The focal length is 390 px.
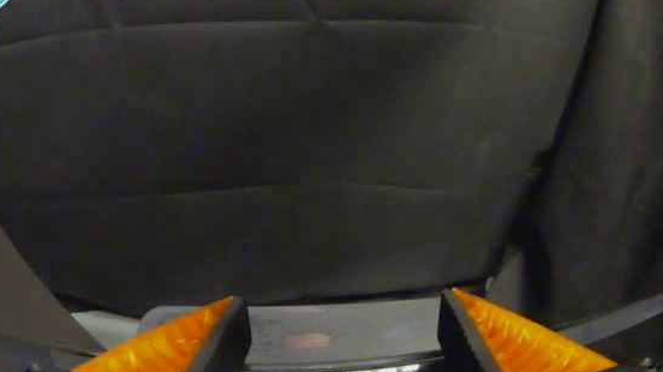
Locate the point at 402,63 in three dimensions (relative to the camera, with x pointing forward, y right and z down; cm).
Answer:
(61.9, 11.9, -23.4)

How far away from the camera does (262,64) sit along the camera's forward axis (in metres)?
0.59

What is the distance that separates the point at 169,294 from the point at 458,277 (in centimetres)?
76.3

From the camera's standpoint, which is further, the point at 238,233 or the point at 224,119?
the point at 238,233

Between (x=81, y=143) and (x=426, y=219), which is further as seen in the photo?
(x=426, y=219)

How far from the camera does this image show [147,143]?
0.65 meters

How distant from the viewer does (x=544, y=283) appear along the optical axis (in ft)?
2.73

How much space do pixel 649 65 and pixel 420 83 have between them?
1.416 ft

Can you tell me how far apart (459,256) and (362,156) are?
447 mm

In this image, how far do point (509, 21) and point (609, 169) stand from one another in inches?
14.96

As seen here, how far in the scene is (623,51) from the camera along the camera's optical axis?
0.53m

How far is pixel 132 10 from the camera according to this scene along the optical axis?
1.644 ft

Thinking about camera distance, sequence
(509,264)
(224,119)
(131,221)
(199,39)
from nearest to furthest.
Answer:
(199,39) → (224,119) → (131,221) → (509,264)

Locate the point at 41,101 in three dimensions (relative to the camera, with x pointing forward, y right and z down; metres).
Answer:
(0.557, -0.530, -0.160)

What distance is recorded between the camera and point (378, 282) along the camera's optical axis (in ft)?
3.20

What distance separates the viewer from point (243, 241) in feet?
2.69

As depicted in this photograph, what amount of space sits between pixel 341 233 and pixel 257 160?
26.9 centimetres

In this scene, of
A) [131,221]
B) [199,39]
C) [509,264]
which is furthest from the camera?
[509,264]

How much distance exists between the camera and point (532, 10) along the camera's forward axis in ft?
1.87

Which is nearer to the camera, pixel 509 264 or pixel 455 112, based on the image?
pixel 455 112

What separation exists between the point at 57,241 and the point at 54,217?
0.292 ft

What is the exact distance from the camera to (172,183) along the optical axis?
2.320 ft

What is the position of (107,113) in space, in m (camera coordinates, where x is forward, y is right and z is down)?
(0.601, -0.395, -0.137)
